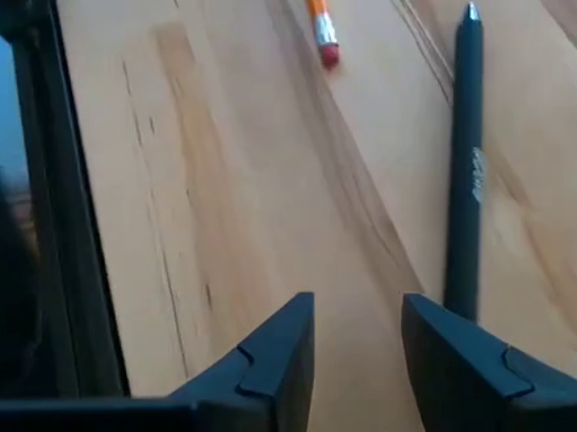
Question: Trimming the image from the bottom edge upward, which of the black pen at <465, 145> or the orange pencil at <322, 24> stays visible longer? Format: JSON
Answer: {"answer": "the orange pencil"}

Question: Working leftmost-first in the camera view, which should be grasped before the other, the black pen at <465, 145> or the orange pencil at <322, 24>? Format: JSON
Answer: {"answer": "the orange pencil"}

Question: If a wiper moved leftward across the whole photo, which would it pass later, the black pen at <465, 145> or the orange pencil at <322, 24>? Format: JSON
Answer: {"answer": "the orange pencil"}

